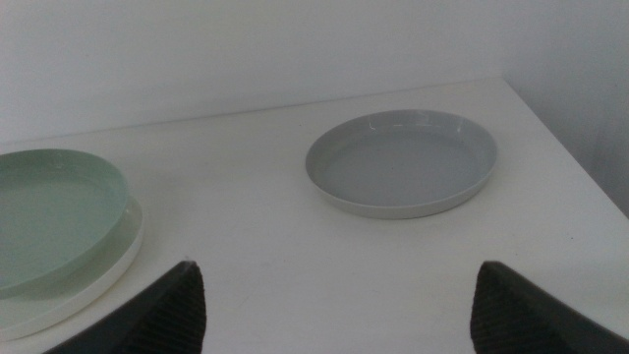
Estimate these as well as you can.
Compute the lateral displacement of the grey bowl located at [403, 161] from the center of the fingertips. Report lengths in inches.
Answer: Right by 3.2 in.
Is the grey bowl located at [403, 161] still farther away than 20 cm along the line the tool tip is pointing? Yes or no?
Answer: Yes.
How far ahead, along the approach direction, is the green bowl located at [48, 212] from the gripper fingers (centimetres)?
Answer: 31.1 cm.
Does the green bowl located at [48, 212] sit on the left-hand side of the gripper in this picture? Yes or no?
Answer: Yes.
